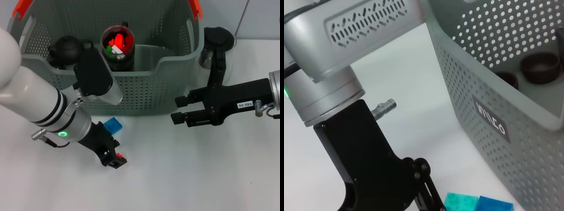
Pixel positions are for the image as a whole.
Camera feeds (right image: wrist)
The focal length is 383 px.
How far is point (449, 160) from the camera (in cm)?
42.7
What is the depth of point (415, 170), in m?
0.322
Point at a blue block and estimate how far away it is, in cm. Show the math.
Pixel: (495, 209)
Edge pixels: (476, 207), (513, 207)
Span in the image = 513 - 476 = 37 px
Real span ≈ 3.3 cm
Distance = focal length · real span / span in the image = 383 · 3.3 / 37 = 34.2 cm
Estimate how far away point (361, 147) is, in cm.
30.1
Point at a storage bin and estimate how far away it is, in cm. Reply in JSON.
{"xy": [486, 60], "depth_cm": 49.3}
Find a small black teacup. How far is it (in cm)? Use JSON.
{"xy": [540, 65], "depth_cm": 49.2}
